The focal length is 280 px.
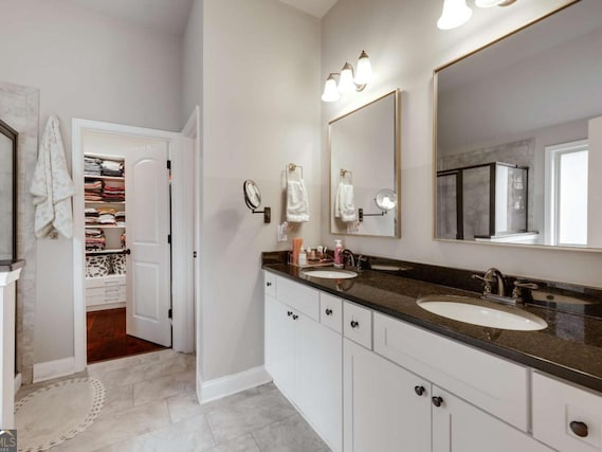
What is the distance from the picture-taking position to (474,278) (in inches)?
54.0

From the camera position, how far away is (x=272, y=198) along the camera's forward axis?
7.19 feet

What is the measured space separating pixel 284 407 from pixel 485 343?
61.6 inches

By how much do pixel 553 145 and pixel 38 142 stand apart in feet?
10.7

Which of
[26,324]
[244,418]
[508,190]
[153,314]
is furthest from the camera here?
[153,314]

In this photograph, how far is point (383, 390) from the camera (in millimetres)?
1137

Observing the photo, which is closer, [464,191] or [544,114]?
[544,114]

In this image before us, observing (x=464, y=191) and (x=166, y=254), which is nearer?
(x=464, y=191)

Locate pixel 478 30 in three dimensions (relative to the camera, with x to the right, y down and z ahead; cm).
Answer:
(84, -93, 136)

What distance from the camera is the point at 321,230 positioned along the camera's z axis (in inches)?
97.3

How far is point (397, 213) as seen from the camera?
1.76m

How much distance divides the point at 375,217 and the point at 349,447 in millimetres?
1292

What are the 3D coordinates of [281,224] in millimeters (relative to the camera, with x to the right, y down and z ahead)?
(-159, -9, 2229)

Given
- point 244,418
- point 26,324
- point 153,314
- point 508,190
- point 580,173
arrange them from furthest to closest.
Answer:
point 153,314, point 26,324, point 244,418, point 508,190, point 580,173

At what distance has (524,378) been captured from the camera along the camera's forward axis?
74 cm

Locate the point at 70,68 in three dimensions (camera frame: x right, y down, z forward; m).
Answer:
(-1.93, -1.32, 2.23)

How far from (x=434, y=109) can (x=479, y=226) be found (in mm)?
668

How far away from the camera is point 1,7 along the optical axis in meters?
2.00

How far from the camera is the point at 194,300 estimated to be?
273cm

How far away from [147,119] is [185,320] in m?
1.96

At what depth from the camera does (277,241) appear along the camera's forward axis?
222 cm

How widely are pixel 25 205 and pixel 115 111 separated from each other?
1055mm

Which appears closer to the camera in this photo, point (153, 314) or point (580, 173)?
point (580, 173)
